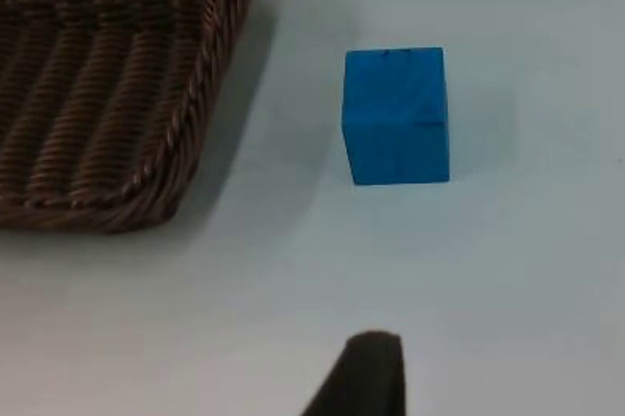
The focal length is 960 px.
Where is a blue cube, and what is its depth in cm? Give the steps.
Location: (393, 87)
Edges: (392, 49), (397, 182)
Apparent span = sqrt((397 - 392)^2 + (182 - 49)^2) = 133 px
Real span ≈ 6.6 cm
Depth = focal length * real span / apparent span = 960 * 6.6 / 133 = 47.6 cm
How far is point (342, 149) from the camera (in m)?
0.50
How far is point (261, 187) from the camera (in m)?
0.49
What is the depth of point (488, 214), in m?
0.47
